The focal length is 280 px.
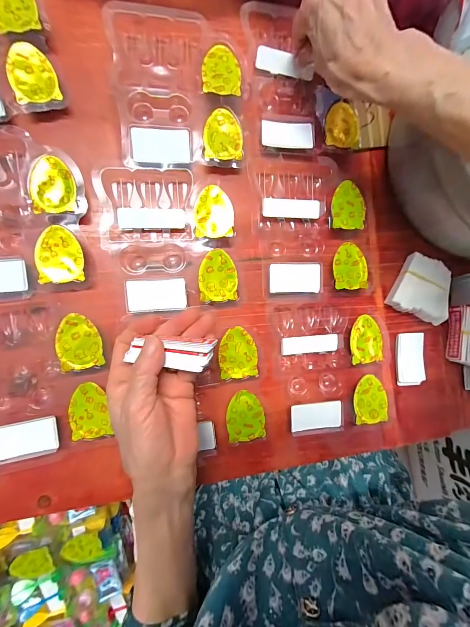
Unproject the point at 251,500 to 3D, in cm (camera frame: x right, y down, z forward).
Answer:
(1.9, 21.9, 32.3)

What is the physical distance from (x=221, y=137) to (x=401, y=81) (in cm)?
15.7

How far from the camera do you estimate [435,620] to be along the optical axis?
0.123 metres

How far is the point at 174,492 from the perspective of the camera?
8.22 inches

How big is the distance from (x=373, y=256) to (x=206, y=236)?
0.651ft

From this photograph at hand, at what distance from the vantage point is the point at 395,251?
13.07 inches

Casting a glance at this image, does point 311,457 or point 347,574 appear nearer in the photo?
point 347,574

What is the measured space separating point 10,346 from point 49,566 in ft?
1.105

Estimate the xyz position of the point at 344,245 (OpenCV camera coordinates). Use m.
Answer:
(0.119, -0.074, 0.302)

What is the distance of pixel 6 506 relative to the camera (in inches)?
10.01

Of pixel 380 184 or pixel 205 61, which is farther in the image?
pixel 380 184

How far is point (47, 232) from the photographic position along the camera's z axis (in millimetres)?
254

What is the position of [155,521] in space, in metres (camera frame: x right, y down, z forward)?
(-0.060, 0.158, 0.209)

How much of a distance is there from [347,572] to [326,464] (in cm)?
16.2

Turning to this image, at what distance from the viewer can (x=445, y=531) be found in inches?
7.38

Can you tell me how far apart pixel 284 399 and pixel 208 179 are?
249mm

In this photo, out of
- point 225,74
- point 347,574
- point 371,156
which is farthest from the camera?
point 371,156

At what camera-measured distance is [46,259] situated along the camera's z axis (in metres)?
0.254

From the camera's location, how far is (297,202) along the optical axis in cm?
30.4

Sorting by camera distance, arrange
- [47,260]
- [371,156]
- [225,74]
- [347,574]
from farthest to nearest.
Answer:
[371,156] → [225,74] → [47,260] → [347,574]

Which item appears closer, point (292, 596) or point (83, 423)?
point (292, 596)

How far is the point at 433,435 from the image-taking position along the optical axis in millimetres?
336
